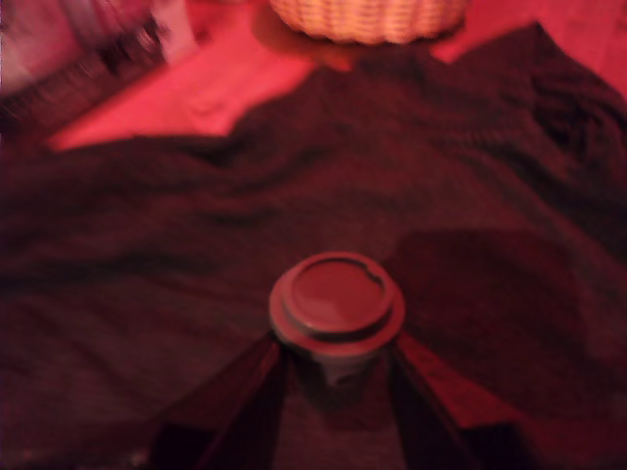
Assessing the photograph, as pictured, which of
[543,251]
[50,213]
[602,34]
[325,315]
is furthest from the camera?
[602,34]

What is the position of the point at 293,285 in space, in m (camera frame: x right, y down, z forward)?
(-0.006, 0.012, 0.111)

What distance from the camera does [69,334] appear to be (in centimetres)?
24.8

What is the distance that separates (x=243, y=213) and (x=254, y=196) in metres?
0.013

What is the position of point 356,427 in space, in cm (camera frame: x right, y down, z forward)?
(1.9, 8.9, 21.0)

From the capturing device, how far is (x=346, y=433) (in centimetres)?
20.9

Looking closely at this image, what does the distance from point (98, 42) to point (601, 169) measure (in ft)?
1.289

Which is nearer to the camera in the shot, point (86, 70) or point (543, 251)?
point (543, 251)

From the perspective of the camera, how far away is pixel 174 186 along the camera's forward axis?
297 mm

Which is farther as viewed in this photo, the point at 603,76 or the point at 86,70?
the point at 603,76

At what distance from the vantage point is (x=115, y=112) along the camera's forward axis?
394 millimetres

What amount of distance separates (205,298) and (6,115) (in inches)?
8.84

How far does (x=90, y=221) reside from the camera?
28.3 cm

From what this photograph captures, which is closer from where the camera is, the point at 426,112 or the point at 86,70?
the point at 426,112

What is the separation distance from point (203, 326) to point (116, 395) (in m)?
0.053

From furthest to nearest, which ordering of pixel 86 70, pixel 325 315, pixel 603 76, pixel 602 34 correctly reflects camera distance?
pixel 602 34 > pixel 603 76 > pixel 86 70 > pixel 325 315

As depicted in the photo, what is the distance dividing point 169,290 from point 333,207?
0.362 ft

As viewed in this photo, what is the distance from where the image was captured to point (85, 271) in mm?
268

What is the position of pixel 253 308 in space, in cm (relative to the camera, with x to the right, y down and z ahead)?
(-3.6, 4.0, 25.0)

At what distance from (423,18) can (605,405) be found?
36.1 centimetres

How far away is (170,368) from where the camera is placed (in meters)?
0.233

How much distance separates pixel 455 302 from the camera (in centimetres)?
24.5

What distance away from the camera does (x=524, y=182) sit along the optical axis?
0.895 ft
